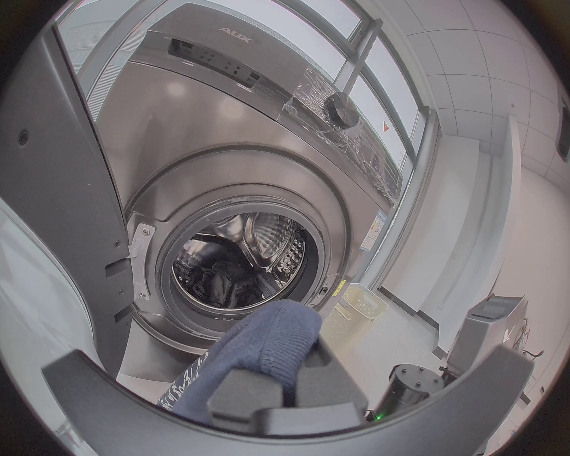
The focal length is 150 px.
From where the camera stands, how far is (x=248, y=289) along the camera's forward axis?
1.491 ft

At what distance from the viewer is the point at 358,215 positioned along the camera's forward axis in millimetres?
313

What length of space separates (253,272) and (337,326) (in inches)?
18.20

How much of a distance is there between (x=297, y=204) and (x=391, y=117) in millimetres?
1886

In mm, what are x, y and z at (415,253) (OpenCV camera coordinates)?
(1891, 380, 1796)

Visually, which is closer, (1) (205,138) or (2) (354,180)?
(1) (205,138)

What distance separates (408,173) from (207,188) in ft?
8.059

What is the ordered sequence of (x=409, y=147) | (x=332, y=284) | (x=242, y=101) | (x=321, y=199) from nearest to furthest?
(x=242, y=101), (x=321, y=199), (x=332, y=284), (x=409, y=147)

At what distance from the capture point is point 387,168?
300 millimetres

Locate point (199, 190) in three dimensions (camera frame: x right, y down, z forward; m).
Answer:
(-0.107, -0.046, 0.177)

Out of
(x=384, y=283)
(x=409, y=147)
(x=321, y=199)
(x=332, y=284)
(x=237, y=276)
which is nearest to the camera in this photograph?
(x=321, y=199)

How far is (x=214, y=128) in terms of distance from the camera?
15.0 cm

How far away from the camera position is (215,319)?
0.314 m

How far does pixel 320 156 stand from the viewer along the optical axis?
0.721ft

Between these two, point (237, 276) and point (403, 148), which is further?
point (403, 148)

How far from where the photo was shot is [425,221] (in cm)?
176.7

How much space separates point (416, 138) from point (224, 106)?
103.40 inches

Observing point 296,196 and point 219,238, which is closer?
point 296,196

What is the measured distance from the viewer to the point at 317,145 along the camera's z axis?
8.23 inches

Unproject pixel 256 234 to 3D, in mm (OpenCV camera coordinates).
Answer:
(-102, 28, 552)

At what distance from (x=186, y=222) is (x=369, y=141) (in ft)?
1.115

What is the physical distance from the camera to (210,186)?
0.181m

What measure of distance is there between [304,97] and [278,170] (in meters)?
0.108
